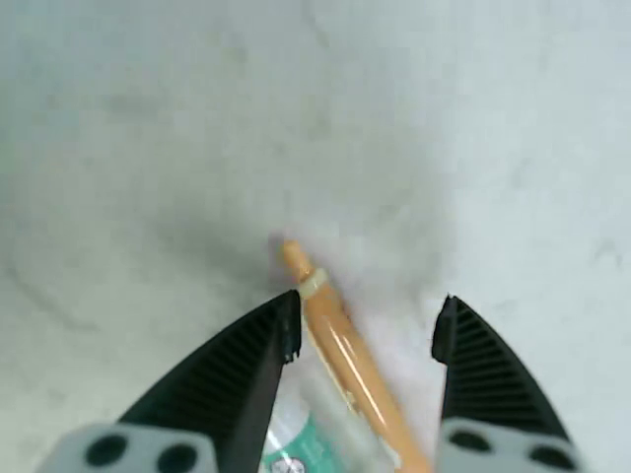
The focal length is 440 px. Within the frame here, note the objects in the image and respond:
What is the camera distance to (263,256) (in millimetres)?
144

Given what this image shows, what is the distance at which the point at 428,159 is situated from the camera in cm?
14.3

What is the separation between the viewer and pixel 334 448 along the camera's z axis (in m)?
0.164

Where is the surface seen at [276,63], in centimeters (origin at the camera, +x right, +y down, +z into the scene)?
(-1.5, -4.9, 12.7)

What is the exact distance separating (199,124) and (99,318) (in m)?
0.069

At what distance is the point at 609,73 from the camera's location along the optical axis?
0.476ft

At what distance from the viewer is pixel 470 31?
0.133 m

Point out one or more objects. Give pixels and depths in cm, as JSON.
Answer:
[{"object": "orange pen", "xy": [341, 344], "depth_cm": 15.1}]

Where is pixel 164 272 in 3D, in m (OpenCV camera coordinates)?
(-0.051, 0.011, 0.140)

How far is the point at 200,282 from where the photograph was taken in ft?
0.468

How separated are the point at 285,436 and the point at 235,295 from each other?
0.051m

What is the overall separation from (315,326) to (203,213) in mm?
52

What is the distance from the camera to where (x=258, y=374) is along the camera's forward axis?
0.101 m

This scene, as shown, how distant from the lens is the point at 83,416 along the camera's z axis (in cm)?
15.0
